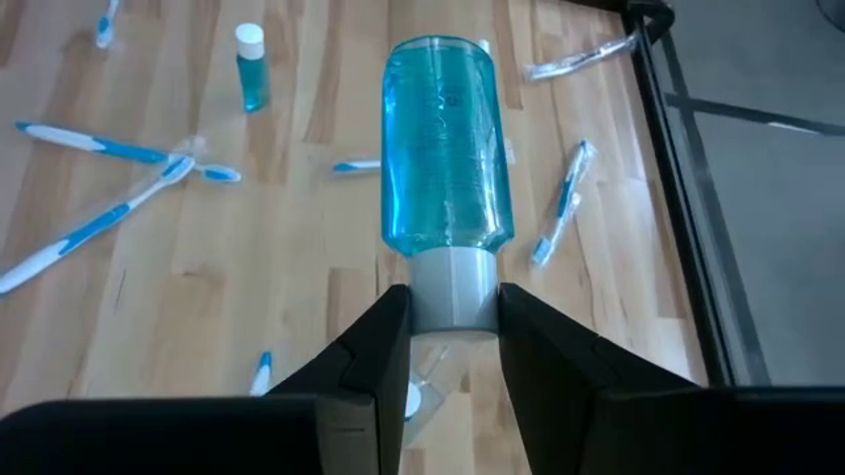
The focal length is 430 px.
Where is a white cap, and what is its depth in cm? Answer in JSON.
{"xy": [453, 271], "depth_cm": 10.2}
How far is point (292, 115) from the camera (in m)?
0.442
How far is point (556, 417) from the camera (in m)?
0.071
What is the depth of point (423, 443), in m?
0.366
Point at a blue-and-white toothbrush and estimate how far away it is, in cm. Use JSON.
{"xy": [107, 20], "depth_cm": 41.6}
